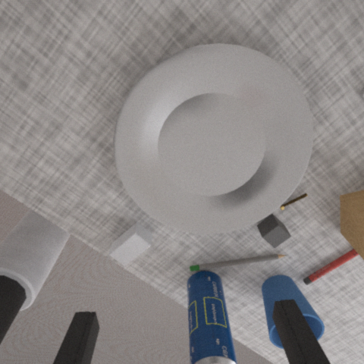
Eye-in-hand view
> Between the pen near (236, 262) and the can near (209, 321), what's closest to the camera?
the can
> Is it the bolt near (293, 201) or the surface at (113, 352) that's closer to the camera?
the bolt near (293, 201)
> Let me know the depth of the surface at (11, 54). I need it in inches.
~11.0 inches
> What's the range from the camera to the surface at (346, 203) (inches)?
~13.6 inches
> For this image, is the camera closer to the surface at (222, 344) or not, when compared with the surface at (46, 211)? Write 1 for yes and 0 for no.
1
> If I'm looking through this camera, how far away is the block near (130, 244) (inches)?
~14.1 inches
> Depth ordering question: the surface at (164, 271) in front of the surface at (289, 122) relative to the camera? Write 1 for yes and 0 for no.
0
